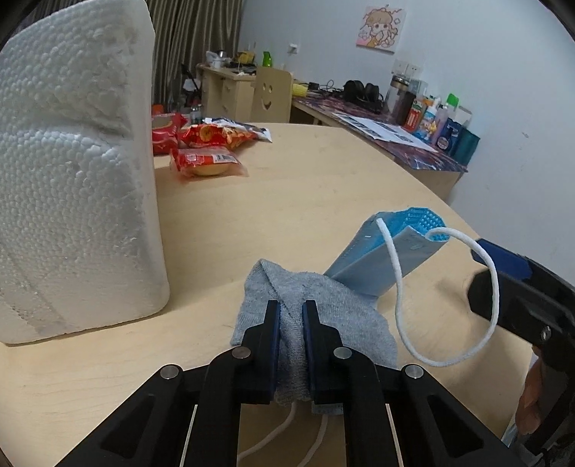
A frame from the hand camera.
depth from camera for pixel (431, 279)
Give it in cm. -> Somewhere near 20 cm.
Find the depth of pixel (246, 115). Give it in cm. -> Maybe 141 cm.
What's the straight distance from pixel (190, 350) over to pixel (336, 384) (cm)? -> Roughly 9 cm.
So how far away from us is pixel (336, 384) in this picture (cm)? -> 6 cm from the camera.
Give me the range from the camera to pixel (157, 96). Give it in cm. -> Maybe 243 cm.
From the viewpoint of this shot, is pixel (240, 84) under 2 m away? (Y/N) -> Y
